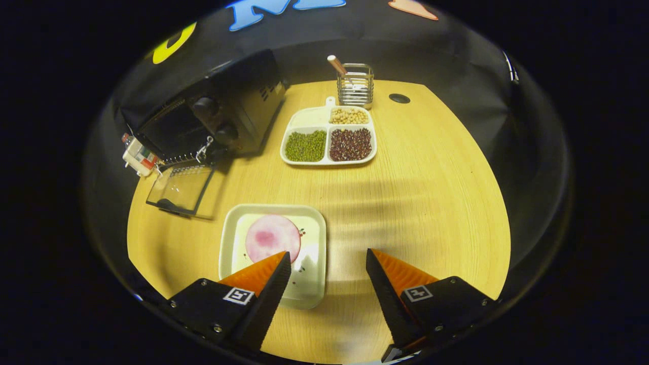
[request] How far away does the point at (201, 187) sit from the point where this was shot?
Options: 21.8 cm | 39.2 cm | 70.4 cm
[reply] 21.8 cm
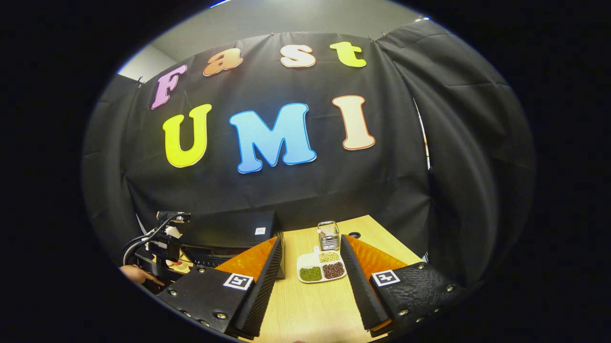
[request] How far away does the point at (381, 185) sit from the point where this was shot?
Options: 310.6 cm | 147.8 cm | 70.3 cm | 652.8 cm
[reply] 70.3 cm
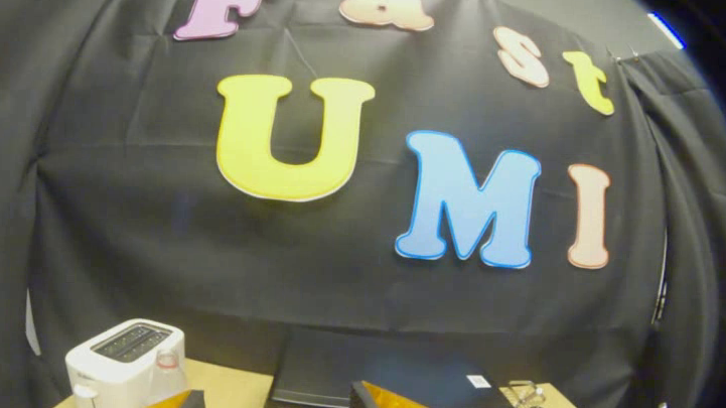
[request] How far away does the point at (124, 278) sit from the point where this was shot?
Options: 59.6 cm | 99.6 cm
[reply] 59.6 cm
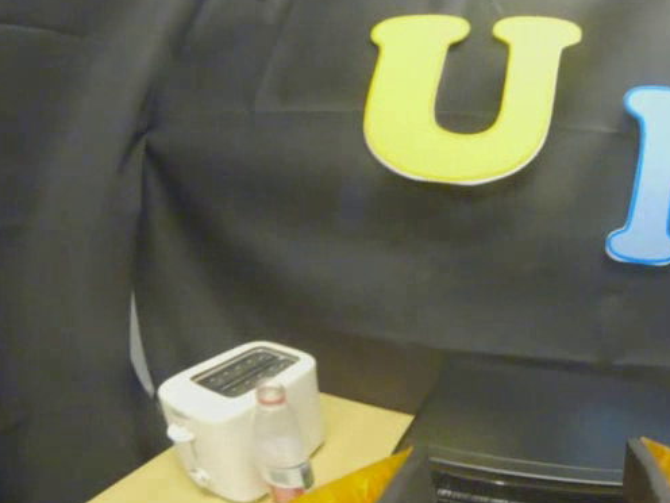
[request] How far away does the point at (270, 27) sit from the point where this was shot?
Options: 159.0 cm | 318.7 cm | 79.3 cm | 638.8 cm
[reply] 79.3 cm
